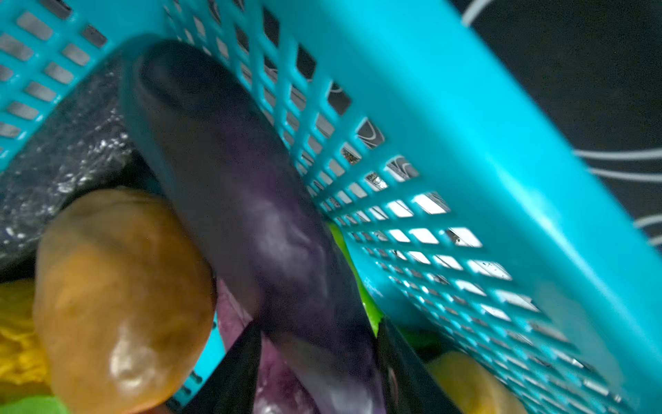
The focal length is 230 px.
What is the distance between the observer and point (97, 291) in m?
0.076

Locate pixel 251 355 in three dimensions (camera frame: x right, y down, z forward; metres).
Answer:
(-0.023, 0.049, 0.078)

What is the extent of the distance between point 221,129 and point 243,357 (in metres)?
0.067

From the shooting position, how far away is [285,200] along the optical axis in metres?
0.073

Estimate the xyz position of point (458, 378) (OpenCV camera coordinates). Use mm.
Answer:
(61, 73, 101)

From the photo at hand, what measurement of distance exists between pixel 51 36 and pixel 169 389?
140 mm

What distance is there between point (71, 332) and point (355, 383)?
0.094 m

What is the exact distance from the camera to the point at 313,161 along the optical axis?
0.279ft

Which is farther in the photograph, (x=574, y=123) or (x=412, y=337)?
(x=412, y=337)

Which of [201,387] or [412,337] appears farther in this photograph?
[412,337]

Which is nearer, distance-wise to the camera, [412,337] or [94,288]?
[94,288]

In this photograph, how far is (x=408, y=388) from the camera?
0.067 m

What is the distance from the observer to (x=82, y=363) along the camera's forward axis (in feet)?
0.248

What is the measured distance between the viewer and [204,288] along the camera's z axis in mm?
104

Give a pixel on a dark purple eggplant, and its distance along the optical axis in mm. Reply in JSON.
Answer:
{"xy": [251, 200], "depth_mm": 70}

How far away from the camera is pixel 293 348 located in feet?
0.249

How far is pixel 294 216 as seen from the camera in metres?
0.073

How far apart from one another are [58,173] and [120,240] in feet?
0.153

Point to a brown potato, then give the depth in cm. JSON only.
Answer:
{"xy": [118, 286], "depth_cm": 7.8}
